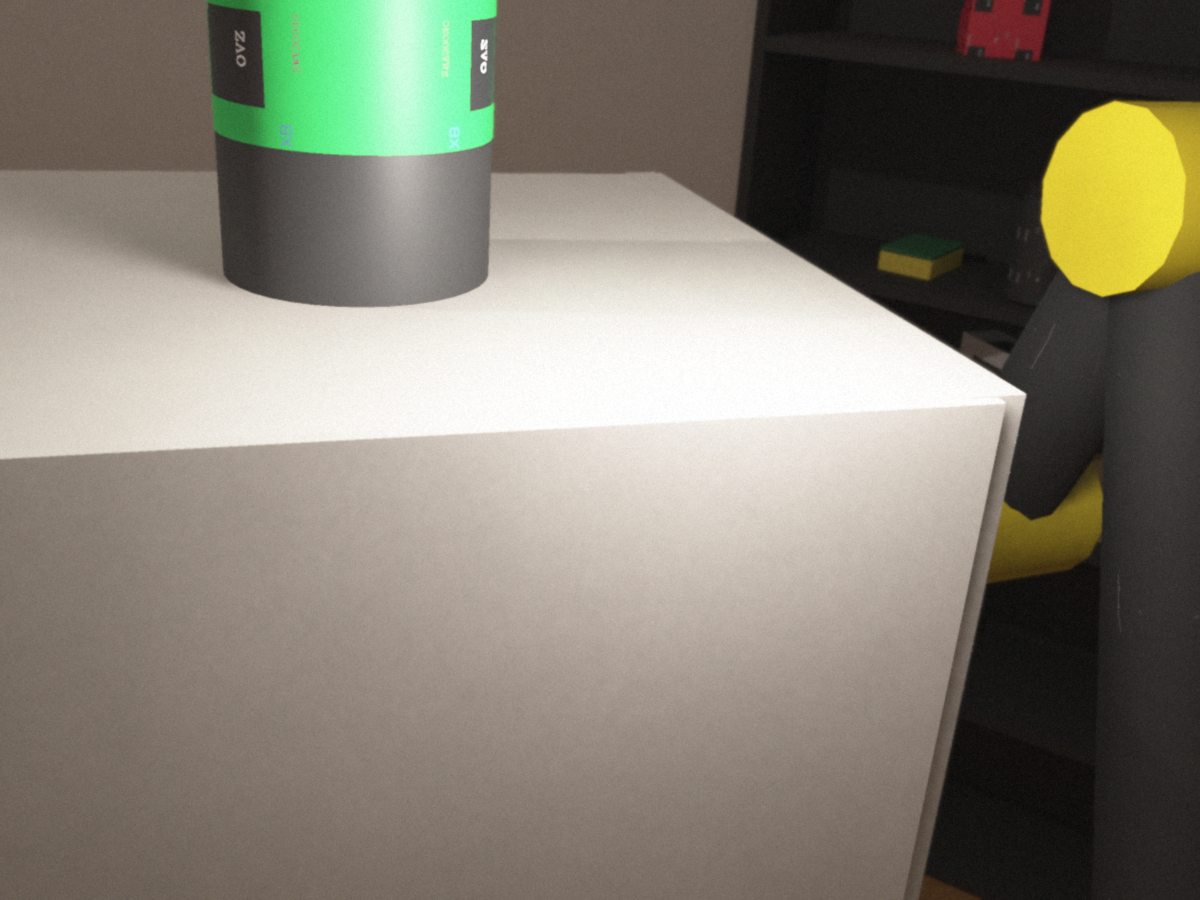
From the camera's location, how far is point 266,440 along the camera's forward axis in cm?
24.2

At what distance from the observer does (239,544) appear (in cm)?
24.7

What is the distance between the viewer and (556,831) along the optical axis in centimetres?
30.1

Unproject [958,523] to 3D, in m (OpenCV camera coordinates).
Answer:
(0.087, 0.018, 0.299)

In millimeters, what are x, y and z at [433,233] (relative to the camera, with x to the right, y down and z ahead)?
(-44, -58, 327)

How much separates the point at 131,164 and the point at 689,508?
2.93 m

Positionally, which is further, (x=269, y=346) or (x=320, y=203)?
(x=320, y=203)

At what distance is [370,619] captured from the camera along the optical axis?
0.862 feet

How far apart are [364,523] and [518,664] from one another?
0.169 feet

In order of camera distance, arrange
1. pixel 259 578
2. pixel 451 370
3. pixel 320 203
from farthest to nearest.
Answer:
pixel 320 203
pixel 451 370
pixel 259 578

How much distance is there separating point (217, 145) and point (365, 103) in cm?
5.1

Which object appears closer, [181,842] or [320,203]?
[181,842]

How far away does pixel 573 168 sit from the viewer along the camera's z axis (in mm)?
3138

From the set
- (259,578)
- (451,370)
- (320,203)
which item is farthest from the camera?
(320,203)

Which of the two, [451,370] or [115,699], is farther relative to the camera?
[451,370]

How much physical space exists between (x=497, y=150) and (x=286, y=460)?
2937mm

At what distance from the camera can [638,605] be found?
28.1 centimetres

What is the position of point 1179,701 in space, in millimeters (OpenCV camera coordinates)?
(190, 83, 403)

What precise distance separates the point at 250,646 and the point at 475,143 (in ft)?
0.49

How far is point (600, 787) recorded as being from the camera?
30.0cm

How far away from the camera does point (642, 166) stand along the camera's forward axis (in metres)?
3.18

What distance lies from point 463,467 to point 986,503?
13.4cm

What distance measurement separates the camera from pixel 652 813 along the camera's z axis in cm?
30.8
